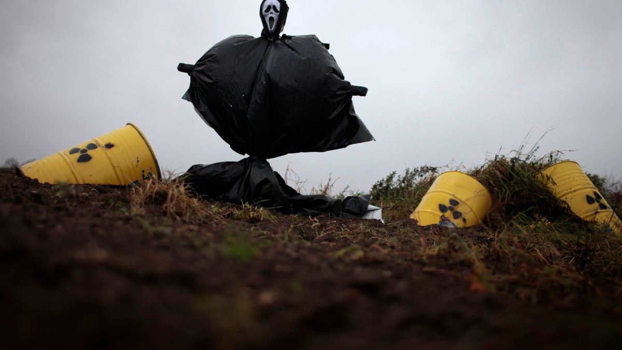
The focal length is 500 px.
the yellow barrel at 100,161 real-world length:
3 ft.
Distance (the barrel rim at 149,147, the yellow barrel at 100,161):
1 ft.
